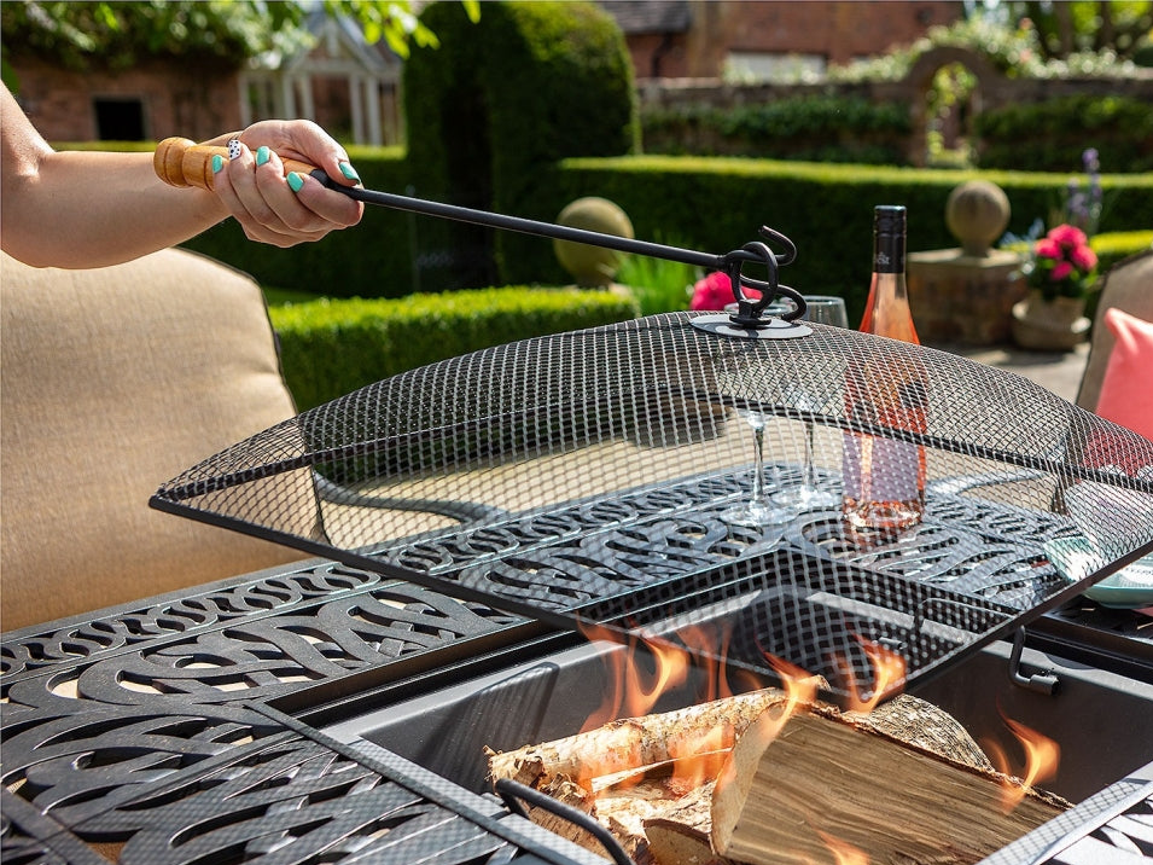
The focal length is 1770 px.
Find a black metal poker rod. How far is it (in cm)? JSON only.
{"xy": [613, 241], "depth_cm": 133.9}
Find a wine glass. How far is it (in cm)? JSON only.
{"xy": [758, 491], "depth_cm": 174.8}
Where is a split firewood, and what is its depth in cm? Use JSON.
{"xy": [865, 807], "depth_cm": 135.4}
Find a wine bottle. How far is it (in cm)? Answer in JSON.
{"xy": [884, 401], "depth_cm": 148.9}
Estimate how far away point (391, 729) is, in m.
1.484
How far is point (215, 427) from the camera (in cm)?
211.7
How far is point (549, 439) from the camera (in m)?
1.437
